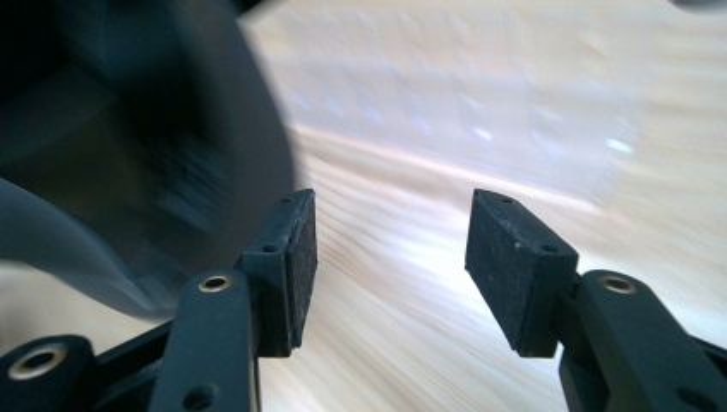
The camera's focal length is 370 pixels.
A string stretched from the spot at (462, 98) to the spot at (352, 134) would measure 88 millimeters.
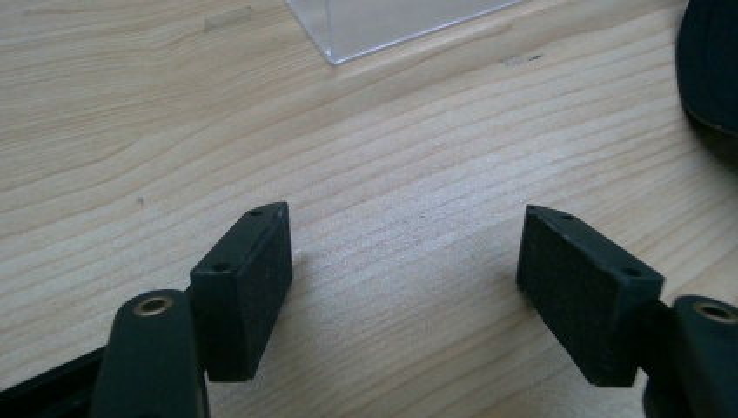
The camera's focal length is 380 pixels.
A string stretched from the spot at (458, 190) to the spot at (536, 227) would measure 55 millimeters.
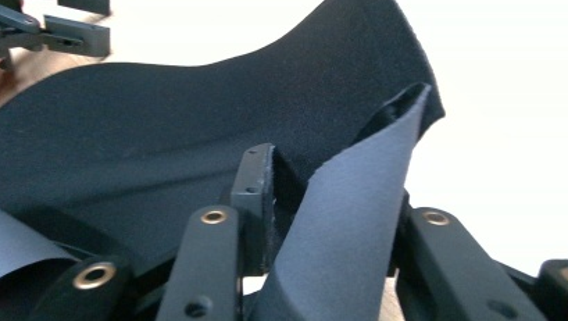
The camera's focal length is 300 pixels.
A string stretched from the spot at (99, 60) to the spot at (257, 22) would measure 139 millimeters.
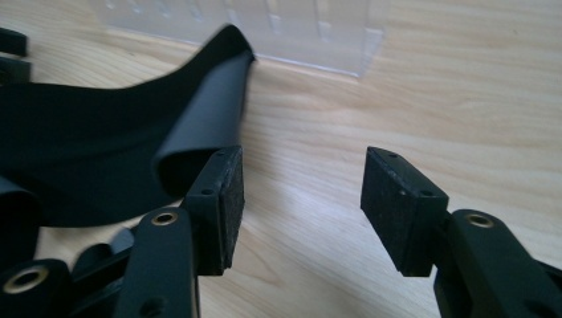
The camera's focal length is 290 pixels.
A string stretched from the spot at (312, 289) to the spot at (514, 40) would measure 250 millimeters.
